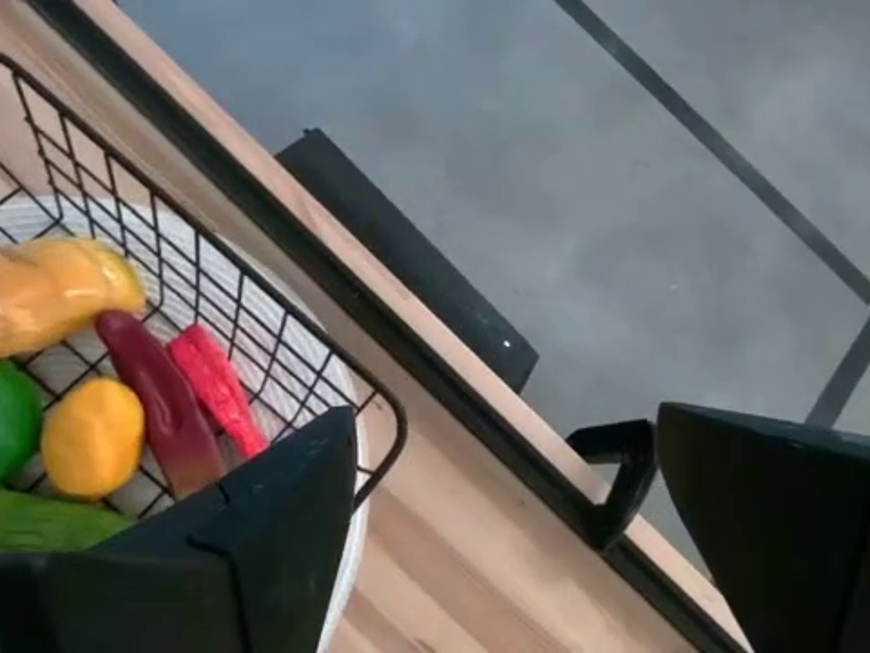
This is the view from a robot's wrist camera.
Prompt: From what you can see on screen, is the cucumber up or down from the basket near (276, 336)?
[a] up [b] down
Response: [b]

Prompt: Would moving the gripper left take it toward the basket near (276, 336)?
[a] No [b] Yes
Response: [b]

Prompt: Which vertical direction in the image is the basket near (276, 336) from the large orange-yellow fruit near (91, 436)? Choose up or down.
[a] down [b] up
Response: [b]

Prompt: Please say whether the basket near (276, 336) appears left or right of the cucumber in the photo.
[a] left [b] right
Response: [b]

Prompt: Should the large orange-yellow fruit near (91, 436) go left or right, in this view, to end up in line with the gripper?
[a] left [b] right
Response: [b]

